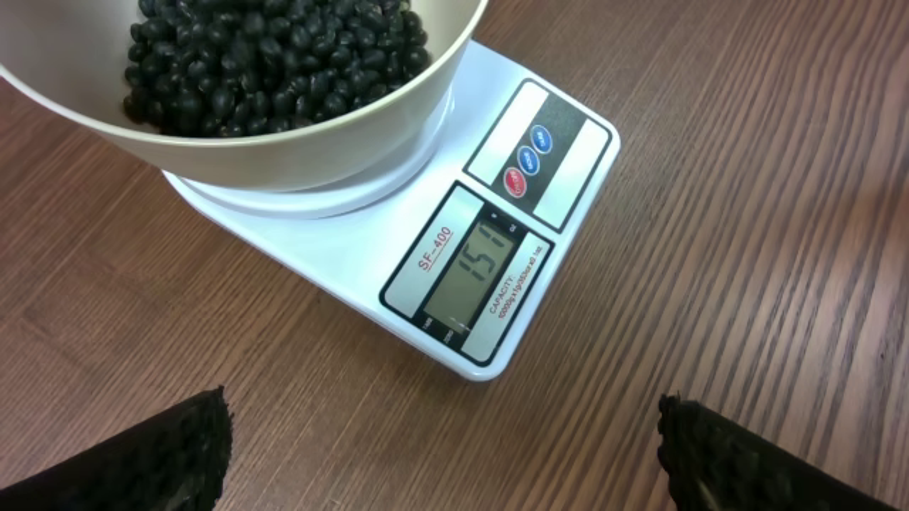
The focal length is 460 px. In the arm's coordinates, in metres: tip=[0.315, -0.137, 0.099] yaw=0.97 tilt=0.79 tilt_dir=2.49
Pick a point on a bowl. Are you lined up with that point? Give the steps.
Bowl: pixel (64, 36)
Spot straight below the gripper: (439, 419)
Offset right in the picture: about -0.142 m
Offset up in the picture: about 0.132 m
Picture right, in the arm's axes = (cos(yaw), sin(yaw)) = (cos(0.97), sin(0.97)) = (0.565, 0.825)
Picture up, in the arm's axes = (-sin(yaw), cos(yaw)) = (-0.825, 0.565)
Move = offset right * picture right + offset up * picture up = -0.142 * (0.565, 0.825) + 0.132 * (-0.825, 0.565) = (-0.189, -0.043) m
Target = tip + move = (0.315, -0.137) + (-0.189, -0.043) = (0.126, -0.180) m
Length of the move = sqrt((-0.189)^2 + (-0.043)^2) = 0.194 m
Lined up (within 0.02 m)? 0.194 >= 0.02, so no
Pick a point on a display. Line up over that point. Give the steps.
Display: pixel (477, 263)
Spot straight below the gripper: (439, 419)
Offset right in the picture: about 0.016 m
Offset up in the picture: about 0.067 m
Picture right, in the arm's axes = (cos(yaw), sin(yaw)) = (cos(0.97), sin(0.97)) = (0.565, 0.825)
Picture up, in the arm's axes = (-sin(yaw), cos(yaw)) = (-0.825, 0.565)
Move = offset right * picture right + offset up * picture up = 0.016 * (0.565, 0.825) + 0.067 * (-0.825, 0.565) = (-0.046, 0.051) m
Target = tip + move = (0.315, -0.137) + (-0.046, 0.051) = (0.269, -0.086) m
Length of the move = sqrt((-0.046)^2 + 0.051^2) = 0.069 m
Lined up before moving (within 0.02 m)? 0.069 >= 0.02, so no
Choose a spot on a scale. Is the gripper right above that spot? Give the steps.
Scale: pixel (433, 239)
Spot straight below the gripper: (439, 419)
Offset right in the picture: about -0.004 m
Offset up in the picture: about 0.077 m
Picture right, in the arm's axes = (cos(yaw), sin(yaw)) = (cos(0.97), sin(0.97)) = (0.565, 0.825)
Picture up, in the arm's axes = (-sin(yaw), cos(yaw)) = (-0.825, 0.565)
Move = offset right * picture right + offset up * picture up = -0.004 * (0.565, 0.825) + 0.077 * (-0.825, 0.565) = (-0.066, 0.040) m
Target = tip + move = (0.315, -0.137) + (-0.066, 0.040) = (0.249, -0.097) m
Length of the move = sqrt((-0.066)^2 + 0.040^2) = 0.077 m
Lined up (within 0.02 m)? 0.077 >= 0.02, so no
